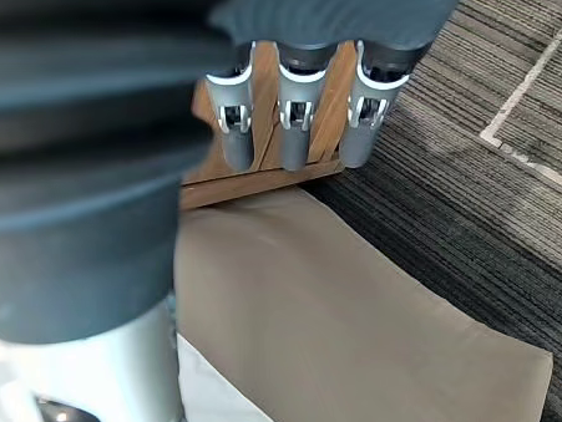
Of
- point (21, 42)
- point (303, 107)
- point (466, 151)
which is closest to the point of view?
point (21, 42)

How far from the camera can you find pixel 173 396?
81 millimetres

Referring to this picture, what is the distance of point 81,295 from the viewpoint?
59mm

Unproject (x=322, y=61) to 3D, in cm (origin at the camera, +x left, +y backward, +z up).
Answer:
(-1.3, -12.9, 4.8)

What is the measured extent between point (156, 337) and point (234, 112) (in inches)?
3.93

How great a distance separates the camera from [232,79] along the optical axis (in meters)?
0.129

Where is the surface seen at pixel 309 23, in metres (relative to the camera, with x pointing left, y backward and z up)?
(-0.005, -0.072, 0.033)

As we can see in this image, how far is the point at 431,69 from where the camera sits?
2.191 ft

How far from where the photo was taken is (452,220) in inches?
25.84

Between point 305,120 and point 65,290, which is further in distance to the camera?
point 305,120

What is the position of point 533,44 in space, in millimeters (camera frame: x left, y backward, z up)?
(-374, -602, 245)

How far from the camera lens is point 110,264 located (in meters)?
0.059

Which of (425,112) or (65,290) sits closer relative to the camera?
(65,290)

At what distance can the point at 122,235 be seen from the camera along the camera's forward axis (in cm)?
5.9

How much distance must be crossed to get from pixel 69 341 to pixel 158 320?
0.64 inches

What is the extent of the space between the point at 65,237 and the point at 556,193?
687mm

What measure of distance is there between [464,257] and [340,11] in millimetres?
663

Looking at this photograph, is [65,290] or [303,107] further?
[303,107]

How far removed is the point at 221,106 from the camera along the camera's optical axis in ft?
0.474

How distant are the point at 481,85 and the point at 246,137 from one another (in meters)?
0.592

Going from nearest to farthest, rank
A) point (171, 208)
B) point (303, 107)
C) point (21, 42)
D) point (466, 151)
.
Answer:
point (21, 42), point (171, 208), point (303, 107), point (466, 151)

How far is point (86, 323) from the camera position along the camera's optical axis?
0.062m

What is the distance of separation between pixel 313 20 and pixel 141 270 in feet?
0.177
